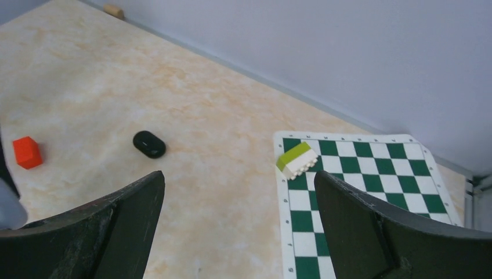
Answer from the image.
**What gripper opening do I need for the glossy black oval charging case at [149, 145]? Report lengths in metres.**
0.037 metres

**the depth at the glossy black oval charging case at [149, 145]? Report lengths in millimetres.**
453 millimetres

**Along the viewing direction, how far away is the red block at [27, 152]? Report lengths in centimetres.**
42.0 centimetres

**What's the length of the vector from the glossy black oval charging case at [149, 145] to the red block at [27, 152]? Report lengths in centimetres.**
19.9 centimetres

